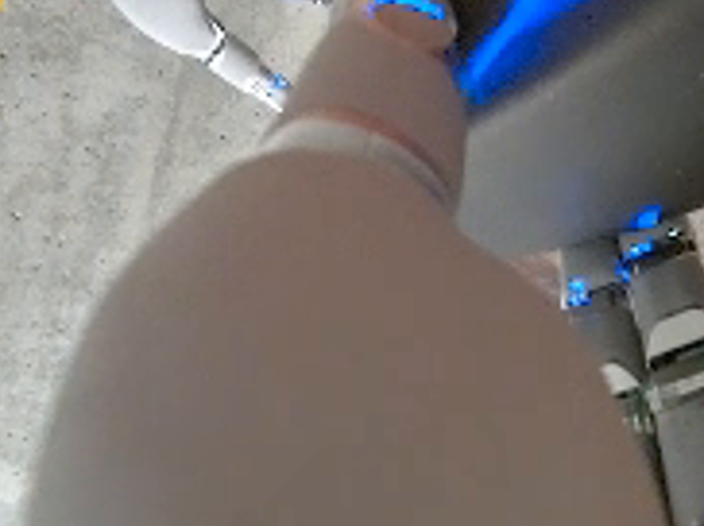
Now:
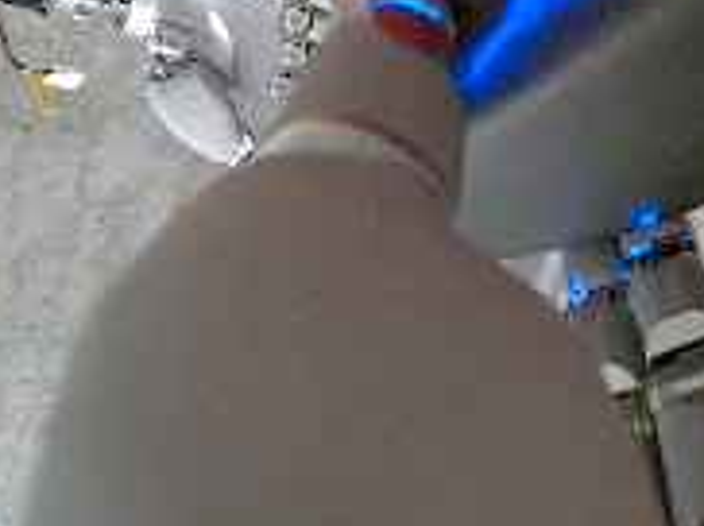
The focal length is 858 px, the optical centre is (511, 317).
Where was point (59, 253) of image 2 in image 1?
[53, 188]
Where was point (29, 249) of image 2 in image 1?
[21, 186]
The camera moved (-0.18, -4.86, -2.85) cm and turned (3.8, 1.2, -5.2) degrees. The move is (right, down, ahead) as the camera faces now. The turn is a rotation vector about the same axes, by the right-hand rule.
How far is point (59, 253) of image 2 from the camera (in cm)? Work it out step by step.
In image 1: (53, 188)
Lens distortion: small, but non-square pixels can throw off triangulation
Depth by eye ≈ 99.5 cm
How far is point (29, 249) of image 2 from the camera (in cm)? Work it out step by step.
In image 1: (21, 186)
Lens distortion: small, but non-square pixels can throw off triangulation
Depth by eye ≈ 96.9 cm
